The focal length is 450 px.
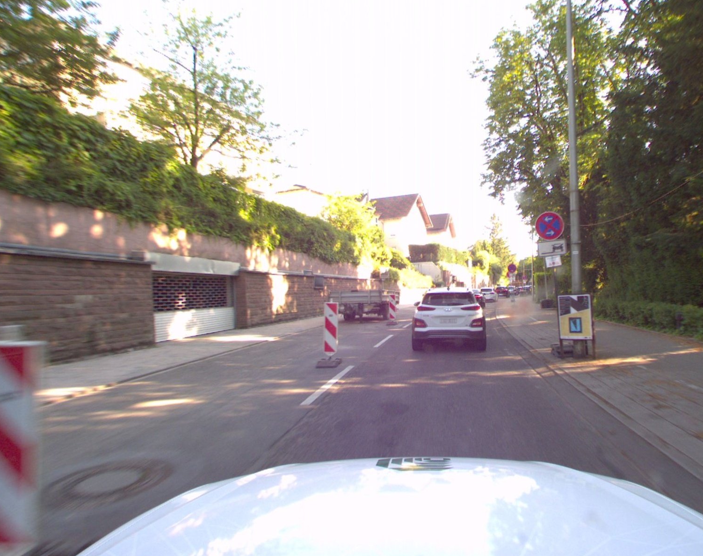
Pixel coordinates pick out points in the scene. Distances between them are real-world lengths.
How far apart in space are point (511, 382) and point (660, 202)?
7170 mm

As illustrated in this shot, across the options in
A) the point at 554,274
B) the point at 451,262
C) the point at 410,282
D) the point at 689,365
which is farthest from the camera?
the point at 451,262

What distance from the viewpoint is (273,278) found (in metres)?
21.2

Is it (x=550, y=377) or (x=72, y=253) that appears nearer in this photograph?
(x=550, y=377)

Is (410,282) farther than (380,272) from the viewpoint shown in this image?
Yes

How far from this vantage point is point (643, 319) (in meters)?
12.0

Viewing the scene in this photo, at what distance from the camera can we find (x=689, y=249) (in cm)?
1013

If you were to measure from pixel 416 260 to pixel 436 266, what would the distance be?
10.9ft

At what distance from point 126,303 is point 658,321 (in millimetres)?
13747

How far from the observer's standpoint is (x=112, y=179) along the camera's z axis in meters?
13.4

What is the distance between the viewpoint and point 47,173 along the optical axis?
37.2ft

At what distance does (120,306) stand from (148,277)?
131 cm

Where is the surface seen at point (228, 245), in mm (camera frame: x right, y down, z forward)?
(-4719, -1249, 18858)

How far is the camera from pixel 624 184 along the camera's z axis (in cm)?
1130

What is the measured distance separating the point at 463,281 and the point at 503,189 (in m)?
40.9

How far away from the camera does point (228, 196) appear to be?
19.5 m

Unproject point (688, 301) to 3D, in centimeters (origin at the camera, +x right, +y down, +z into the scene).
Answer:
(880, 59, 1080)

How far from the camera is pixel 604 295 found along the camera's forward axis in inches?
706

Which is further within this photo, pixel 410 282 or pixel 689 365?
pixel 410 282

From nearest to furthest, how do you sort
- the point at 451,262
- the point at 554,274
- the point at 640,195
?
the point at 640,195 < the point at 554,274 < the point at 451,262

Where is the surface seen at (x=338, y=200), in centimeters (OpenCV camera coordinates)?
(-84, -636, 3818)

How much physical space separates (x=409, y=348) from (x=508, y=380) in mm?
4314

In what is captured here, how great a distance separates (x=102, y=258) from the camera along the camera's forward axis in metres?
11.7
